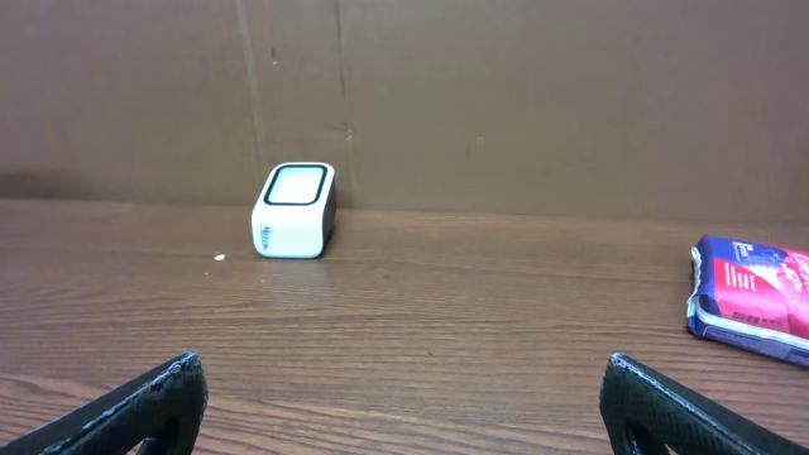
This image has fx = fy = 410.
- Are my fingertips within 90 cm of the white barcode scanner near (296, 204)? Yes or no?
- Yes
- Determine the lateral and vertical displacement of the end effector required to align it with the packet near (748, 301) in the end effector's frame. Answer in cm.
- 28.7 cm to the right, then 12.5 cm down
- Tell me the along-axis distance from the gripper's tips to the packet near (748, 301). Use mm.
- ~210 mm
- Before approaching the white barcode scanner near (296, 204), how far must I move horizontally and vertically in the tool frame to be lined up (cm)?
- 13.4 cm to the left, then 11.8 cm down
